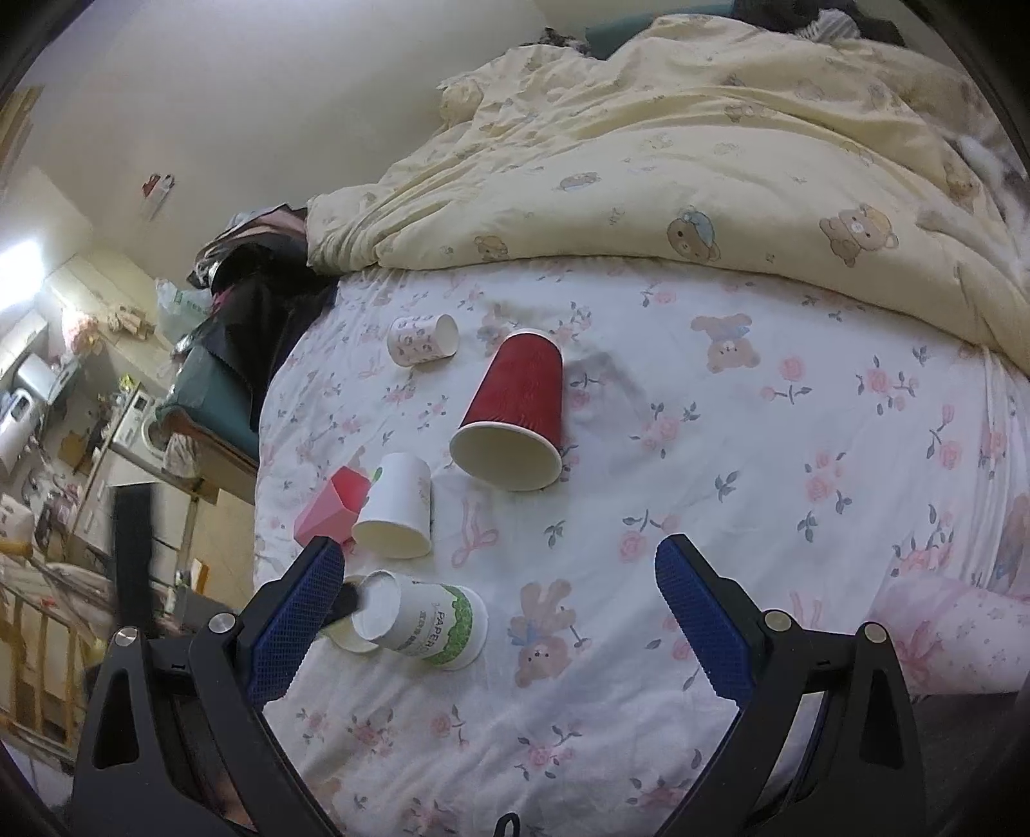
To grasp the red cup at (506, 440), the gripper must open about 7.1 centimetres.
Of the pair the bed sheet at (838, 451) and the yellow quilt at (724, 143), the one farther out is the yellow quilt.
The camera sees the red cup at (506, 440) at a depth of 27.9 centimetres.
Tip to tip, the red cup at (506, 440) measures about 12.8 centimetres.
